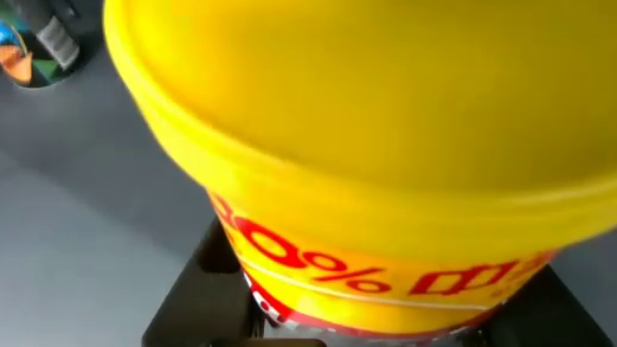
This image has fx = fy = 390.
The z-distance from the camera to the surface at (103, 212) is 27.7 centimetres.
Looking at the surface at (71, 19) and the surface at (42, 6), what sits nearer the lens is the surface at (42, 6).
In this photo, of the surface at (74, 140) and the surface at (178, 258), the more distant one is the surface at (74, 140).
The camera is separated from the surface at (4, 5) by 28.8 centimetres.
